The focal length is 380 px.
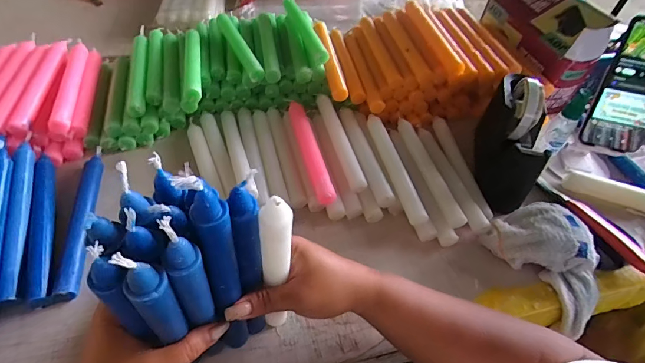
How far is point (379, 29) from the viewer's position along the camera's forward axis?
669 millimetres

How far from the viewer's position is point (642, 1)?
1614 mm

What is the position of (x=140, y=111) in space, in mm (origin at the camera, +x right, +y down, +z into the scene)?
(-249, -97, 515)

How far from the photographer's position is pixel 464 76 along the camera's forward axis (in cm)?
56.1

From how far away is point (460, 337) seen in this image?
1.015ft

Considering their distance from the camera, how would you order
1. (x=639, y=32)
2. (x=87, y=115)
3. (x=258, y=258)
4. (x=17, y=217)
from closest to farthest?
(x=258, y=258)
(x=17, y=217)
(x=639, y=32)
(x=87, y=115)

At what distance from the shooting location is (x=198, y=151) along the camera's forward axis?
52.6 centimetres

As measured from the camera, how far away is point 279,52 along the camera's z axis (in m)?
0.636

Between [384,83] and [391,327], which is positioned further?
[384,83]

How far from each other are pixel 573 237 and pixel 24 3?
110.7 centimetres

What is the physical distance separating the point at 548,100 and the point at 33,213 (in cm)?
75.6

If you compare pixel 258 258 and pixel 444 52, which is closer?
pixel 258 258

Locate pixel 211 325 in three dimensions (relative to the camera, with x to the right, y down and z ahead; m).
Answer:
(-0.086, 0.112, 0.292)

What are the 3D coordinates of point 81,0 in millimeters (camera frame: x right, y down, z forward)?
(-536, -403, 834)

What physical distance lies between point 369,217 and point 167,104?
1.069ft

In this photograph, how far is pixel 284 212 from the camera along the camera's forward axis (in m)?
0.250

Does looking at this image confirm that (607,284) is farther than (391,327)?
Yes

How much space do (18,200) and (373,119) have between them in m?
0.458

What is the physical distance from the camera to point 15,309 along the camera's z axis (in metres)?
0.375

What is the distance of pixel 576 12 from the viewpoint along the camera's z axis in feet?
1.952

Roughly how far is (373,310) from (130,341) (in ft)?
0.621

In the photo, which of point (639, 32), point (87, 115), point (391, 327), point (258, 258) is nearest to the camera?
point (258, 258)

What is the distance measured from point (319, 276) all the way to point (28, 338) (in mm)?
298
